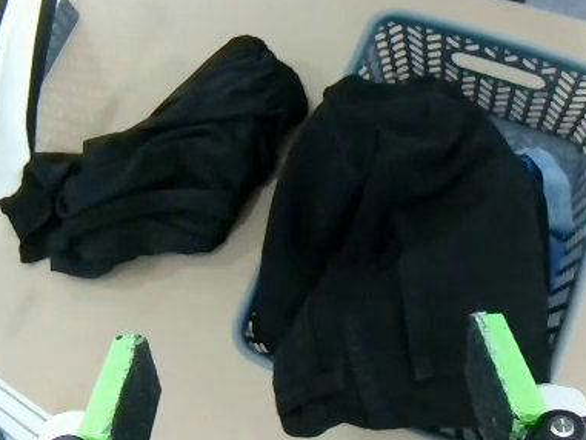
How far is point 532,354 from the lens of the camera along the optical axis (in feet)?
1.06

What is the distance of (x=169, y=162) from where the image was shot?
1.751 feet

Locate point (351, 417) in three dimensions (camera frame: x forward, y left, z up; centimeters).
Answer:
(30.5, -3.2, -11.3)

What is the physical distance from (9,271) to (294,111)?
0.39 meters

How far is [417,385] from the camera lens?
308 millimetres

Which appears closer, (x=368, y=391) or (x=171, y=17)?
(x=368, y=391)

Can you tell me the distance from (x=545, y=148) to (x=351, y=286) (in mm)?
280

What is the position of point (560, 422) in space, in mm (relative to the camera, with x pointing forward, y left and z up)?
(91, -49, -38)

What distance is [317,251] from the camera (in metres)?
0.38

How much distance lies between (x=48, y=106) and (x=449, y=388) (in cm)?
59.5

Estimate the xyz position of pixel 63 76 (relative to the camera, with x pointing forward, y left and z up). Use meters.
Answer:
(0.676, 0.302, 0.184)

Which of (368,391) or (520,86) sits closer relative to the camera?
(368,391)

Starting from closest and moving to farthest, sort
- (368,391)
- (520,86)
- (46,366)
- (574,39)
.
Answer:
(368,391)
(520,86)
(574,39)
(46,366)

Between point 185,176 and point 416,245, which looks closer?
point 416,245

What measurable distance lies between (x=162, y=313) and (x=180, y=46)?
0.31 m

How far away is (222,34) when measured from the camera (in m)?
0.63

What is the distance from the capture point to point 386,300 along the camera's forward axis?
1.042 feet

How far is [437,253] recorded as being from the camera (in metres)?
0.32

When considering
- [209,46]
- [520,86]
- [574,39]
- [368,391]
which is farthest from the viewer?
[209,46]

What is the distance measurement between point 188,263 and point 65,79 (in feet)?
1.04

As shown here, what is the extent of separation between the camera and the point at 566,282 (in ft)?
1.24

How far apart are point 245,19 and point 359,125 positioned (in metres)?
0.34

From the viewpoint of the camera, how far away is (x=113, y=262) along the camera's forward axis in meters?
0.56
